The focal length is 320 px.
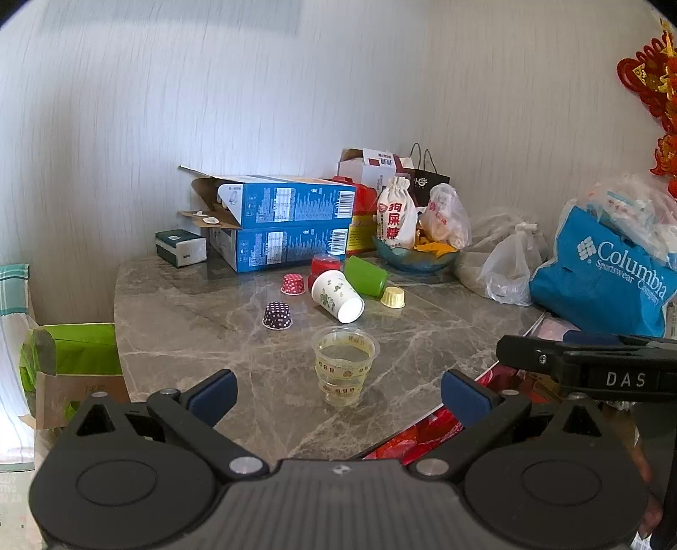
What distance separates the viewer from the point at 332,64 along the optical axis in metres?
0.815

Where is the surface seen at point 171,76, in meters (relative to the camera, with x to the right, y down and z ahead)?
(-0.421, -0.565, 0.567)

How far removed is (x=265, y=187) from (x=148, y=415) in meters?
0.608

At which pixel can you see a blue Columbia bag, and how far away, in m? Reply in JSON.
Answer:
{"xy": [605, 279], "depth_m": 0.500}

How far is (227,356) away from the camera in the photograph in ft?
1.330

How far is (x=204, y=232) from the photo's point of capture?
787 millimetres

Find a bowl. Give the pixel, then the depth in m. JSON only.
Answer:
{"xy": [417, 258], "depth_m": 0.732}

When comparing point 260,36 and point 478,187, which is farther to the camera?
point 478,187

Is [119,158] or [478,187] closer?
[119,158]

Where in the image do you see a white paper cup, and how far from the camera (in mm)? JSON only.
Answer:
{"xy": [337, 295], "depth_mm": 510}

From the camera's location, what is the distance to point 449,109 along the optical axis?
1009 millimetres

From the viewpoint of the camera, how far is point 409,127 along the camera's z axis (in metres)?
1.123

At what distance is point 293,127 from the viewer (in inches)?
33.47

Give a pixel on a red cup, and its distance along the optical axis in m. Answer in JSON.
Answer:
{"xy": [325, 266], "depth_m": 0.590}

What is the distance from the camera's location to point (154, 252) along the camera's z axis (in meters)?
0.744

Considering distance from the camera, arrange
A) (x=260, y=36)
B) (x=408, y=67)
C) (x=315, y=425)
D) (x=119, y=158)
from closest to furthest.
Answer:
1. (x=315, y=425)
2. (x=119, y=158)
3. (x=260, y=36)
4. (x=408, y=67)

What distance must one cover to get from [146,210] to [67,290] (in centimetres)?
31.2

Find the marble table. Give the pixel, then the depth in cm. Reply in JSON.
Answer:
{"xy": [191, 321], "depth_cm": 47.2}

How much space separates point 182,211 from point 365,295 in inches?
21.25

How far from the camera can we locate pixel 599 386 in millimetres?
108

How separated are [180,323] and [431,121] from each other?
1.160m

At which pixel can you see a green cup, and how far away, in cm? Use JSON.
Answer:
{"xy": [366, 275], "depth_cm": 61.0}

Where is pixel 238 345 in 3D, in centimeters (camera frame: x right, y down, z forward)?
(-14.1, 6.5, 43.2)
